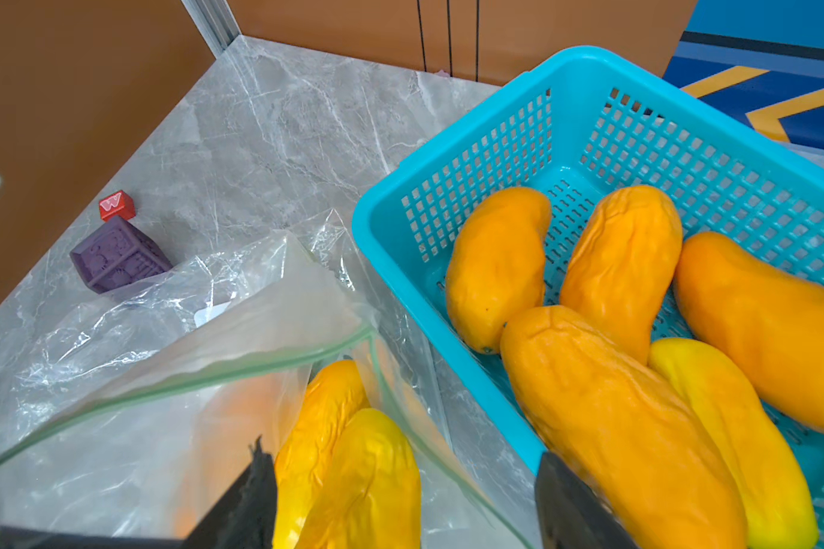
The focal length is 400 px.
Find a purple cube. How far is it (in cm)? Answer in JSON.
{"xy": [118, 265], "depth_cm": 37.9}
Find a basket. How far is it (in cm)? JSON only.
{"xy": [459, 141], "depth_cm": 31.7}
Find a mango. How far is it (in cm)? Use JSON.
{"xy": [354, 522], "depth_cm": 17.0}
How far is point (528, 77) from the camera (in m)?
0.34
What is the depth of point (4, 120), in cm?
43.3
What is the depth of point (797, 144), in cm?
41.9
